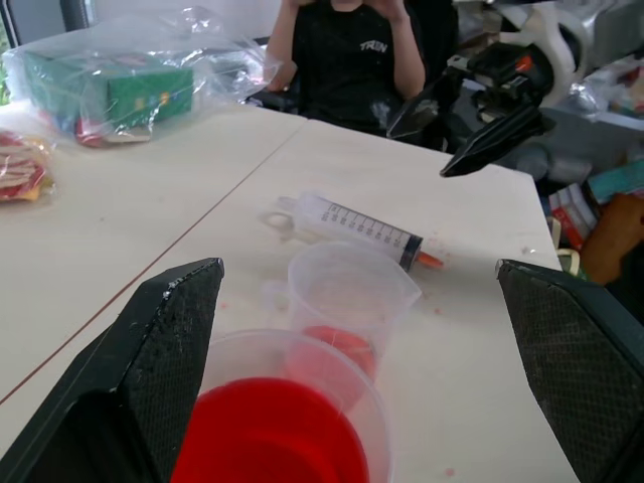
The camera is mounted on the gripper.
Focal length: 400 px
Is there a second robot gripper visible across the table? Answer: Yes, another dark gripper is visible at the upper right.
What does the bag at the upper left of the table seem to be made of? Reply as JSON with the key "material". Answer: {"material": "clear plastic"}
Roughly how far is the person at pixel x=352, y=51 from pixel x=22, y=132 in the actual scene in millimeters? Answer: Around 803 millimeters.
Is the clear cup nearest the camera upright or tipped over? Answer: Upright
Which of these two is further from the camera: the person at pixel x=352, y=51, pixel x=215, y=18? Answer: It's the person at pixel x=352, y=51.
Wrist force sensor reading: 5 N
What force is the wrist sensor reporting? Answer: 5 N
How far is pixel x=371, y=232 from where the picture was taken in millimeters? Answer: Approximately 369 millimeters.
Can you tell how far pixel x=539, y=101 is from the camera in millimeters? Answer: Pixel x=539, y=101 sits about 272 millimeters away.
